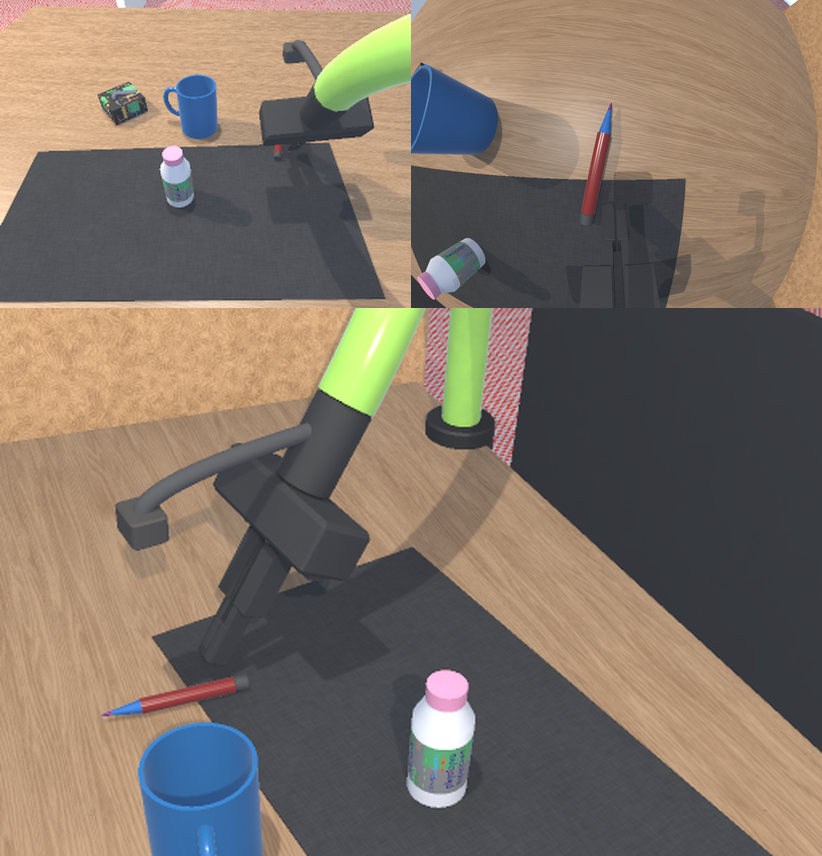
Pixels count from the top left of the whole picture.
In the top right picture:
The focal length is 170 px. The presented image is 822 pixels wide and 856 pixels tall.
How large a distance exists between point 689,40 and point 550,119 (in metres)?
0.205

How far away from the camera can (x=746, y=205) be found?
0.178m

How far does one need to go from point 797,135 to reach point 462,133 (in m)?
0.507

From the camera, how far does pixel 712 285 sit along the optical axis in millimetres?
174

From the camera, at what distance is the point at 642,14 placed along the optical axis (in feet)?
0.566

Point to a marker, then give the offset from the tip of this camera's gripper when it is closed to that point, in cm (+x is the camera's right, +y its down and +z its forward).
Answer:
[596,170], offset (-1.7, -3.5, 0.7)

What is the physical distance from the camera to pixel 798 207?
0.627 ft

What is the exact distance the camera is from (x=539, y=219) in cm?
15.9

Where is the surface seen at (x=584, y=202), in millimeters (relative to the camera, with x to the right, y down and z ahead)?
(-30, 45, 151)

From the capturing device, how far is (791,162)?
18.8 centimetres

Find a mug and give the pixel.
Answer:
[450, 115]

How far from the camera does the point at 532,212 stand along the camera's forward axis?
159mm

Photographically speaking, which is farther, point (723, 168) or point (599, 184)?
point (723, 168)

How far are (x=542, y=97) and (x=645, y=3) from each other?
20.1 cm

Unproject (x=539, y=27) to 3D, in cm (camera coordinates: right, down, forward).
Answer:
(-10.2, -16.8, 16.3)

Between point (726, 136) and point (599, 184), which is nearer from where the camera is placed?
point (599, 184)

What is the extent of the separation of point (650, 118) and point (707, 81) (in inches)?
3.80

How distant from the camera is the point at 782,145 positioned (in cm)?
18.6
